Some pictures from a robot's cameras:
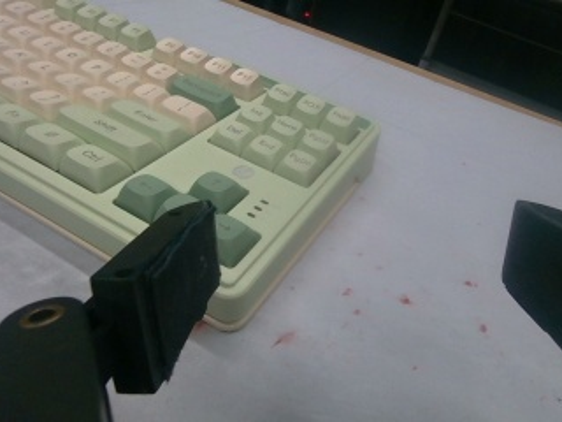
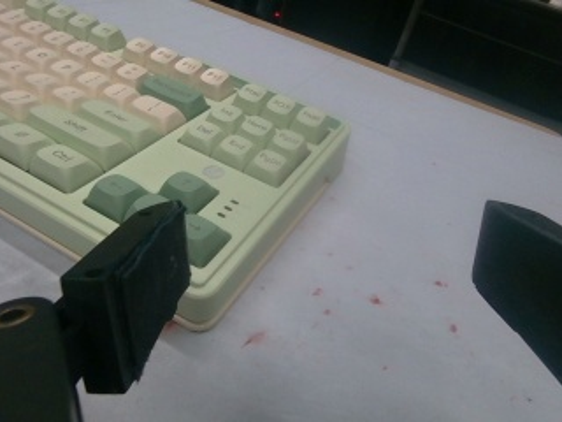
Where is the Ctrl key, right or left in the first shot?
left
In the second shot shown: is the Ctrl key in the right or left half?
left
